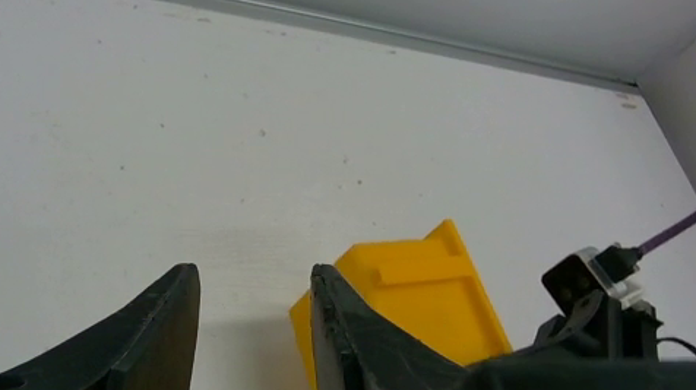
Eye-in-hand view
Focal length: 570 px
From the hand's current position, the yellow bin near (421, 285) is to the right.
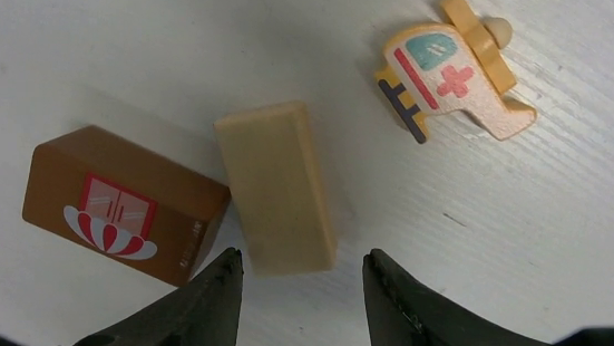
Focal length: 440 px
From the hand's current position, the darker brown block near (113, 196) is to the left.
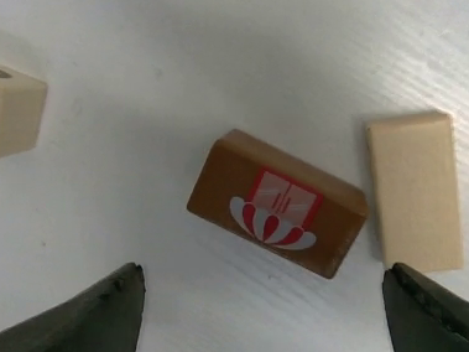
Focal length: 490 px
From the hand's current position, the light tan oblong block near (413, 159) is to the right.
